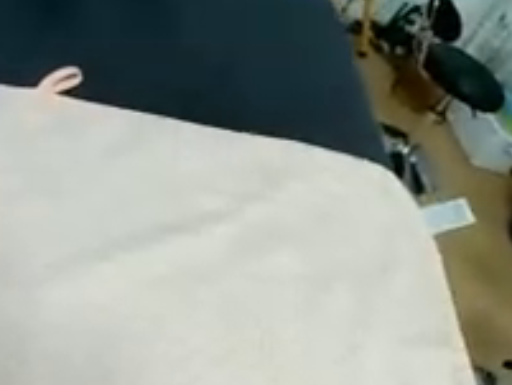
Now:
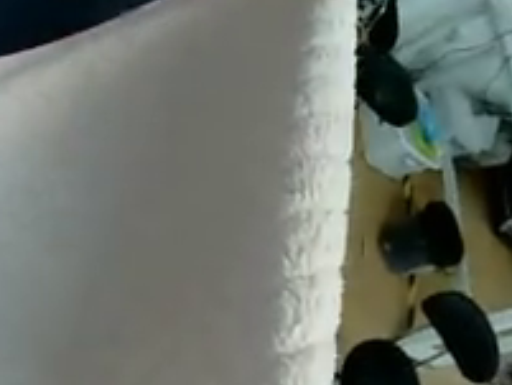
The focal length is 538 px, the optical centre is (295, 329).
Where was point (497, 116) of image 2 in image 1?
out of view
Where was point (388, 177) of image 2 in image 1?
[497, 173]
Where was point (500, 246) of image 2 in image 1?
out of view
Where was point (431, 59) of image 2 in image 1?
[494, 50]
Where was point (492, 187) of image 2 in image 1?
out of view
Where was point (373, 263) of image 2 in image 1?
out of view
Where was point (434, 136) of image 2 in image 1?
out of view
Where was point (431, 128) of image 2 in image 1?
out of view
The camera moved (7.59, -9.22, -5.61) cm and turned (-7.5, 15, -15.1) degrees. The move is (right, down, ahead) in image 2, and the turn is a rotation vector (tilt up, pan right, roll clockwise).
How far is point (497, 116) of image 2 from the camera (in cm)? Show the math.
In image 1: out of view, so can't triangulate
Depth ≈ 236.5 cm
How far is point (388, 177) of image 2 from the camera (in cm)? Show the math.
In image 1: (497, 173)
Lens distortion: too large to triangulate
Depth ≈ 210.7 cm
